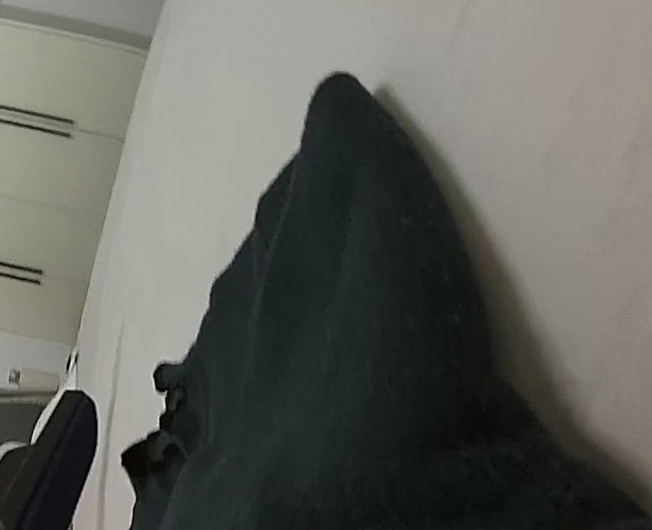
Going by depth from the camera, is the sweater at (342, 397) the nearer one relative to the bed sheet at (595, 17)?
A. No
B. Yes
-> A.
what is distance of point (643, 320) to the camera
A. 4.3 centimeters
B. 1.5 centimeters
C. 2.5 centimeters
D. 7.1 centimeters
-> D.
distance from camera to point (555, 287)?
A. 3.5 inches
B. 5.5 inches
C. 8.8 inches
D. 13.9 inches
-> A.
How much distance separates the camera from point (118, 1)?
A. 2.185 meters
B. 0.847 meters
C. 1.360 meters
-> A.
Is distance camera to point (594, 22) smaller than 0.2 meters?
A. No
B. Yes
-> B.
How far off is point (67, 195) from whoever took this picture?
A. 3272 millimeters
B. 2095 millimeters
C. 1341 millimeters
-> B.
